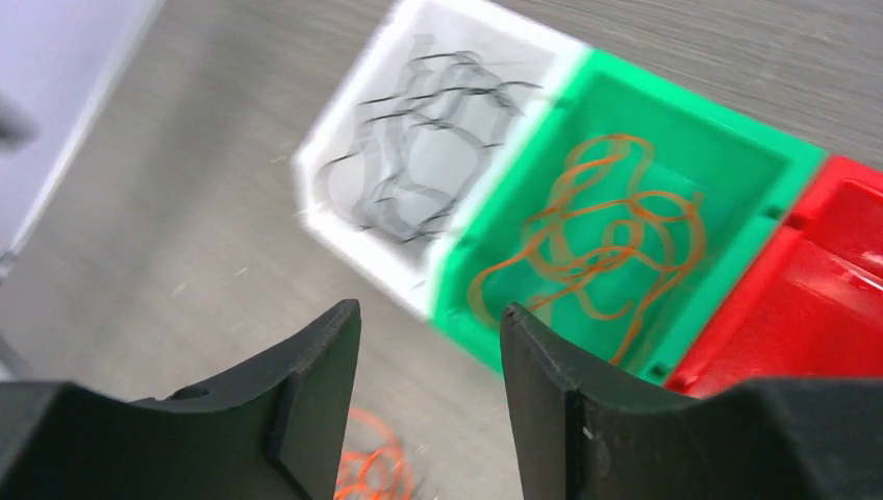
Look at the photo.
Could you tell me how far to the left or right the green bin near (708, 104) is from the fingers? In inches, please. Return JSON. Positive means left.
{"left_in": -5.3}
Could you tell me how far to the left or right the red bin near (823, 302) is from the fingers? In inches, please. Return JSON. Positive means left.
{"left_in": -8.8}
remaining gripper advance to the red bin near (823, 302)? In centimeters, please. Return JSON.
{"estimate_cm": 5.9}
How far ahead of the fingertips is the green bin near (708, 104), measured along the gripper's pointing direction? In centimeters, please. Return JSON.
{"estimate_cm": 11.2}
